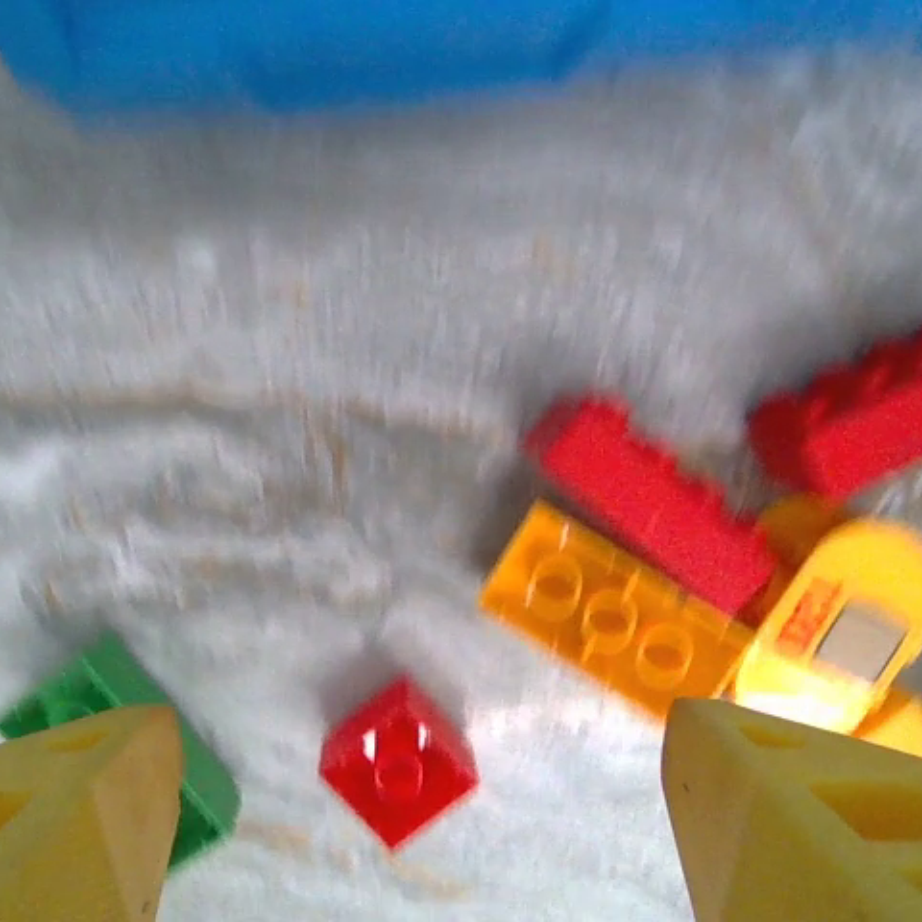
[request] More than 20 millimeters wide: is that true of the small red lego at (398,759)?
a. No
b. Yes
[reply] b
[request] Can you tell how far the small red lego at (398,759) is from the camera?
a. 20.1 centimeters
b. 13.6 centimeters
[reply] a
